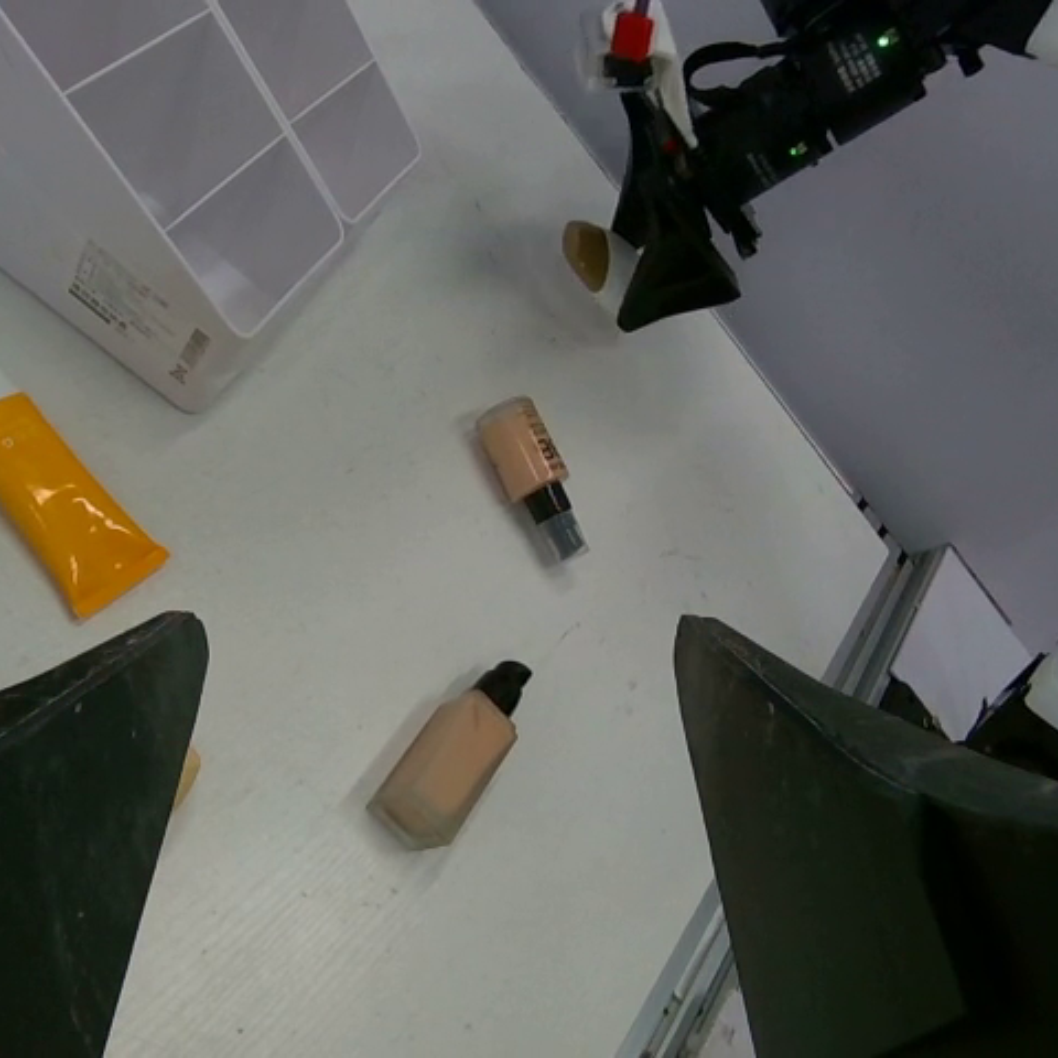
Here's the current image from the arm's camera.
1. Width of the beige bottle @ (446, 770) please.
Looks like 1.5 inches.
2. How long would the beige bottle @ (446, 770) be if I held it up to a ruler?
I'd guess 4.0 inches.
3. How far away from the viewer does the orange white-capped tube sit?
Its depth is about 13.6 inches.
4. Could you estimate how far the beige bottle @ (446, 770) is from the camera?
Looks like 14.9 inches.
